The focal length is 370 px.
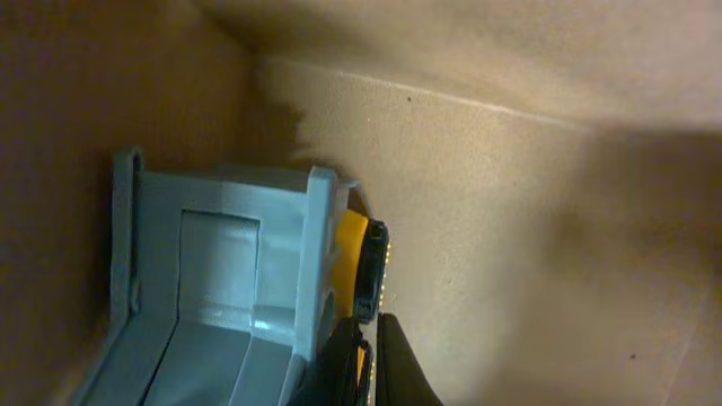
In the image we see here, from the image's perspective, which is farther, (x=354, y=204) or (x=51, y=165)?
(x=354, y=204)

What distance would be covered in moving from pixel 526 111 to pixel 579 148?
0.023 metres

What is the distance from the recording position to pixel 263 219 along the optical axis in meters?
0.084

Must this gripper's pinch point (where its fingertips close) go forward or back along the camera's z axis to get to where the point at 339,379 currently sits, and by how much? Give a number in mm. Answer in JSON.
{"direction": "back", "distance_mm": 32}

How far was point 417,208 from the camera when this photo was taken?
13.6cm

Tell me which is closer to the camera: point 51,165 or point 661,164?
point 51,165

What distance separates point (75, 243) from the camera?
0.082 meters

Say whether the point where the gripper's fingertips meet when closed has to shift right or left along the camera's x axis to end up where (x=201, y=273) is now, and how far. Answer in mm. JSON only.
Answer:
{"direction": "left", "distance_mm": 38}

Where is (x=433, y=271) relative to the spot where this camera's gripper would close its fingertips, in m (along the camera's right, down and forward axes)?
(0.029, -0.009, 0.044)

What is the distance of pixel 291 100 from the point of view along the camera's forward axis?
13.4cm

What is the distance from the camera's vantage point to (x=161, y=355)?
8.6 cm

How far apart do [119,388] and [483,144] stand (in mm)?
127

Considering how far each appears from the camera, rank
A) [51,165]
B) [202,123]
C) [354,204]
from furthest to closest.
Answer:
[354,204], [202,123], [51,165]

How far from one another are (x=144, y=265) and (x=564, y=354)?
0.478 feet

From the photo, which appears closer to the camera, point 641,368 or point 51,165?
point 51,165

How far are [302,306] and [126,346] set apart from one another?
0.045m

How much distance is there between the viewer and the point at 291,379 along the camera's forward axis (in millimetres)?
82

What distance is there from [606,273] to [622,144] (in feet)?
0.153

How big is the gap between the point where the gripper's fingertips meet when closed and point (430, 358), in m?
0.062

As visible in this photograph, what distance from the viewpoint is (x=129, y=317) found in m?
0.090

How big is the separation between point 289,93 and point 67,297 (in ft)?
0.294

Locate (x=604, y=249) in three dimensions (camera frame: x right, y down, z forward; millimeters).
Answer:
(90, 17, 132)

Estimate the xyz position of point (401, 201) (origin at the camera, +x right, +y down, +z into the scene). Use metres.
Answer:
(0.016, 0.000, 0.136)

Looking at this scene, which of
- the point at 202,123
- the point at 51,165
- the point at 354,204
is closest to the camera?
the point at 51,165

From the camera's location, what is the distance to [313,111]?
0.134 metres

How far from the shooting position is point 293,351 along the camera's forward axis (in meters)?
0.086

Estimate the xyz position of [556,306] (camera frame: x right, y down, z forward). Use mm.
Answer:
(74, 39, 136)
